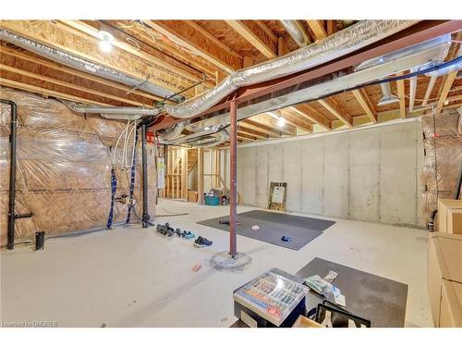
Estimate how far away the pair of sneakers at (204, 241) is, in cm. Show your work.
Endpoints: (194, 239), (211, 245)
Actual span ~ 26.8 cm
Span in pixels = sqrt((211 - 194)**2 + (245 - 239)**2) = 18 px
Focal length ~ 190 px
Depth = focal length * actual span / span in pixels = 190 * 26.8 / 18 = 282.9 cm
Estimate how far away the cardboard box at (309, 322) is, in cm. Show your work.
Endpoints: (292, 325), (325, 325)
Actual span ~ 16.7 cm
Span in pixels = 325 - 292 = 33 px
Depth = focal length * actual span / span in pixels = 190 * 16.7 / 33 = 96.2 cm
